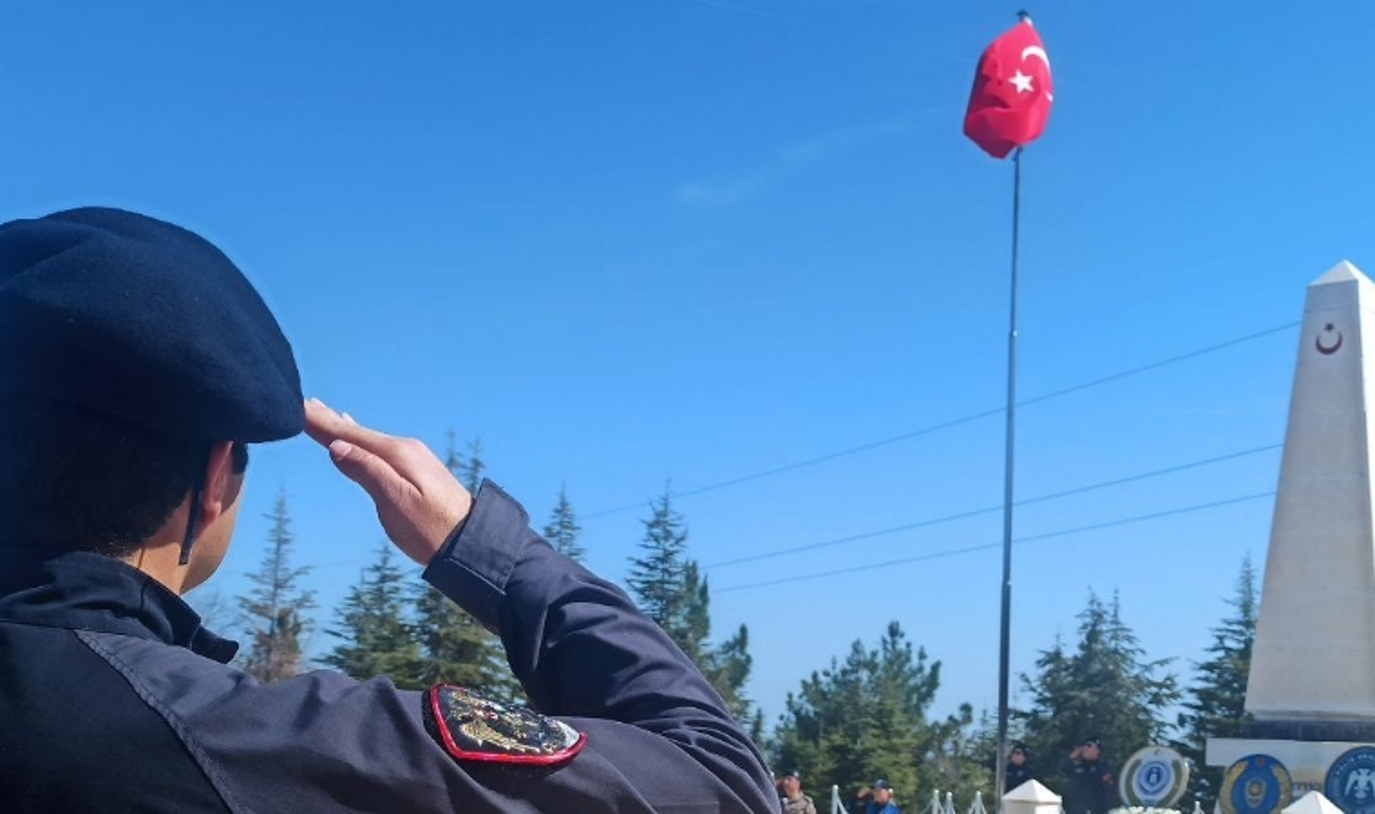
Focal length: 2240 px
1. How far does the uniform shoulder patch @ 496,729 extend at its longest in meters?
about 0.09 m
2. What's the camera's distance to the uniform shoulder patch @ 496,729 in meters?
about 1.27 m
